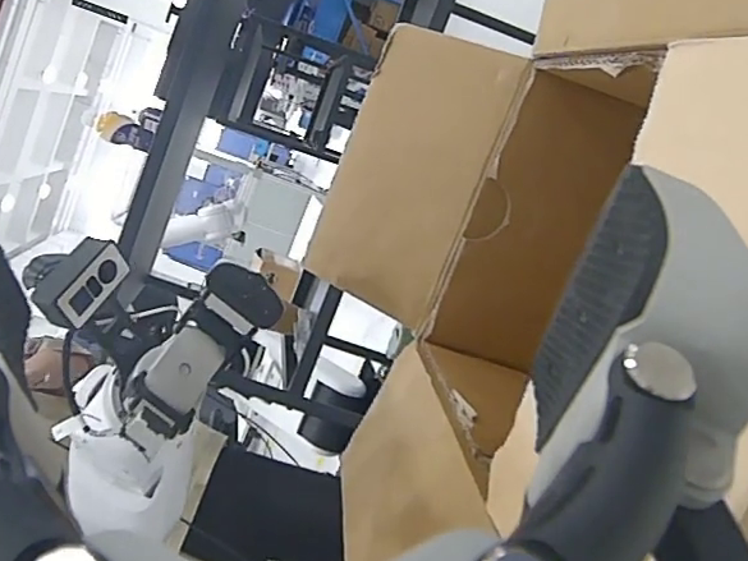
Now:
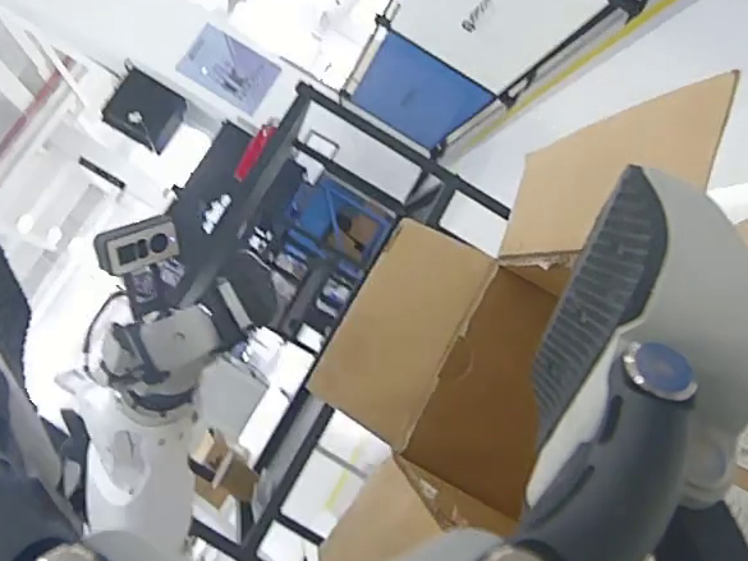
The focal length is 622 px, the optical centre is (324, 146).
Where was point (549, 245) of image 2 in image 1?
[609, 45]
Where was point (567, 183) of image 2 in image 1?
out of view
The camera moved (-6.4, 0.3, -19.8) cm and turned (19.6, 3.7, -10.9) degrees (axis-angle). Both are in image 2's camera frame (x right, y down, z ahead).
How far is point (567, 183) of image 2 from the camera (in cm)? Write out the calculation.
In image 1: out of view, so can't triangulate
Depth ~ 56.1 cm
